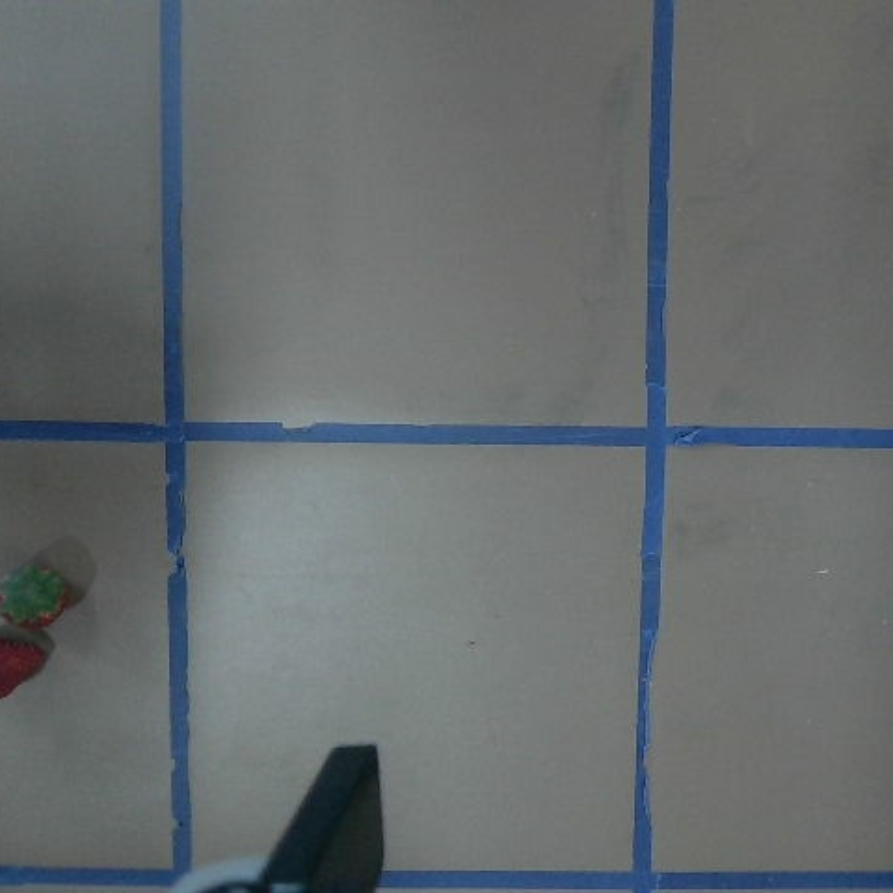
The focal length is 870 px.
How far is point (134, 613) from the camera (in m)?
0.44
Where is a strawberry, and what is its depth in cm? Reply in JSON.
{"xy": [4, 661], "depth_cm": 42.3}
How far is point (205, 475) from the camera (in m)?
0.44
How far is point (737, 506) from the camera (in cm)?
44.5
